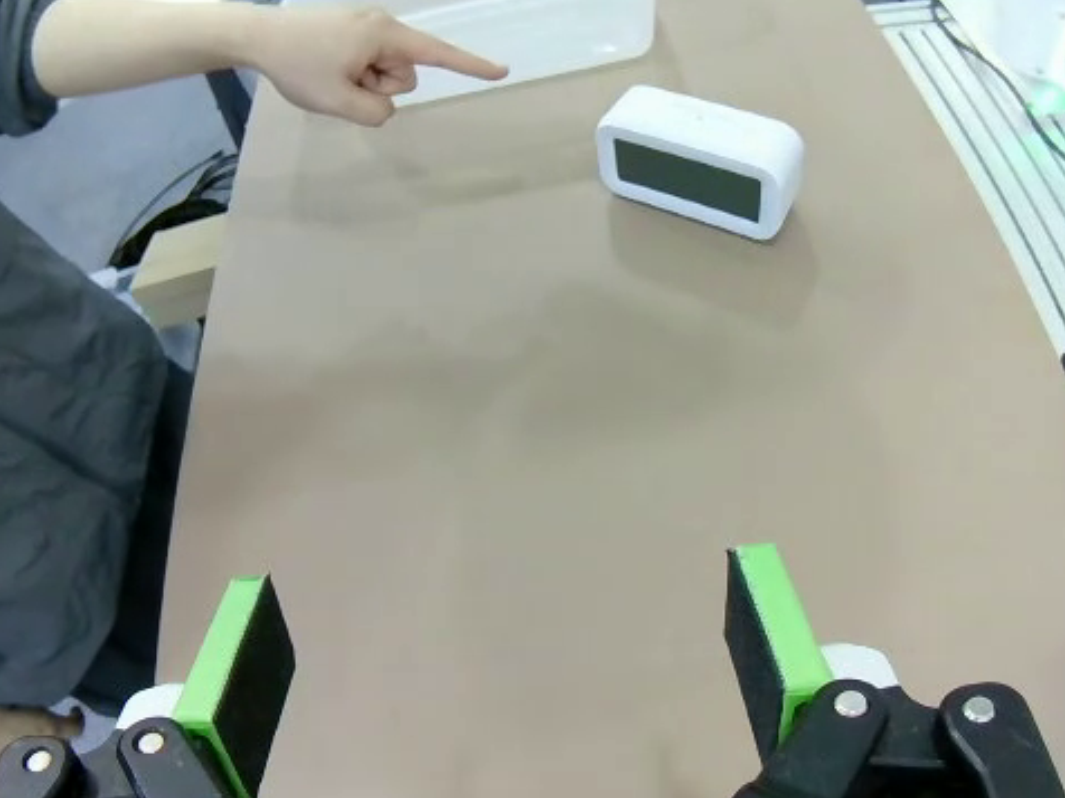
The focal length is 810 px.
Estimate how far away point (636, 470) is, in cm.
47.0
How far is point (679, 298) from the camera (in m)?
0.53
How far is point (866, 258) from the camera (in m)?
0.51
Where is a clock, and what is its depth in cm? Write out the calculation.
Pixel: (717, 164)
Edge pixels: (598, 126), (796, 189)
Size in the image = √((796 - 598)² + (189 - 126)²) = 208 px
Physical size ≈ 14.0 cm
Depth = focal length × physical size / size in the image = 810 × 14.0 / 208 = 54.5 cm
